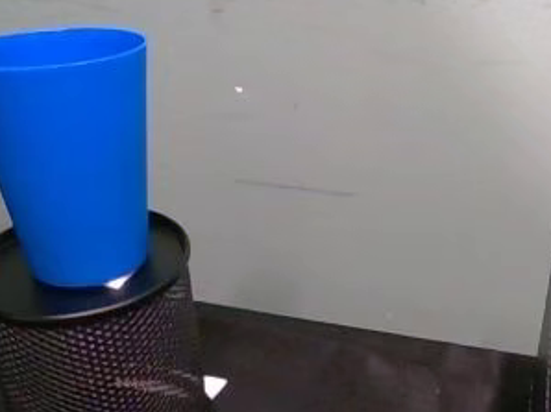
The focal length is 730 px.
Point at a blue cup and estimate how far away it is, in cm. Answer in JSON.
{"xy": [54, 96], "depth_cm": 21.9}
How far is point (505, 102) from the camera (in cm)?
58.4
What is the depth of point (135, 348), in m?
0.26
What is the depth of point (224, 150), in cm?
69.1
